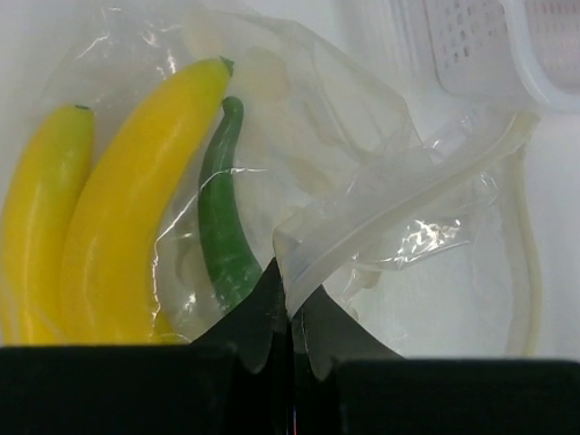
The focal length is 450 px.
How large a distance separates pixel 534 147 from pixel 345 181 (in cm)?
20.3

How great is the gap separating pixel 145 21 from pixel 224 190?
0.367ft

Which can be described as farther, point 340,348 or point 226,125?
point 226,125

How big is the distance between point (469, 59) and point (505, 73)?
0.130 feet

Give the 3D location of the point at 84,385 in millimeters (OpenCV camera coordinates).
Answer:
(-15, 12, 33)

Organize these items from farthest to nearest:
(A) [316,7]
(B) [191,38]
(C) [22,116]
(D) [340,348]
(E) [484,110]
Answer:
(E) [484,110] > (A) [316,7] > (B) [191,38] > (C) [22,116] > (D) [340,348]

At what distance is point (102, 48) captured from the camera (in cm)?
24.7

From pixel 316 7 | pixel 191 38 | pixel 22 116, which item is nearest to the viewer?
pixel 22 116

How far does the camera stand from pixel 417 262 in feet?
1.052

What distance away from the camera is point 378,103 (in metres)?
0.297

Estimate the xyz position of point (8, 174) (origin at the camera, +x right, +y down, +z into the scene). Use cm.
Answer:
(-14.4, -2.2, 22.9)

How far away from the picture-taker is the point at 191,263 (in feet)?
0.734

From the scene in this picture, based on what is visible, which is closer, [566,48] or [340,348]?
[340,348]

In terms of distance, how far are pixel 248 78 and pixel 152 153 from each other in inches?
3.75

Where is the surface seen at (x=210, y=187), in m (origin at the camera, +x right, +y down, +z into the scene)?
(-0.040, -0.015, 0.229)

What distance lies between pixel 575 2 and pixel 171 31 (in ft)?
1.190

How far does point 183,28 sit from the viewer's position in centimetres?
25.9

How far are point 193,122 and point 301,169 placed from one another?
0.268ft

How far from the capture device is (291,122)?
0.868ft

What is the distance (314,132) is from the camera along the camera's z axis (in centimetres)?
26.9

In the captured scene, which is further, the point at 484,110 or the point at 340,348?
the point at 484,110

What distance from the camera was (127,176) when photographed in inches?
7.30

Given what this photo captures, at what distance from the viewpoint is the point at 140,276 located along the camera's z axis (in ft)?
0.620
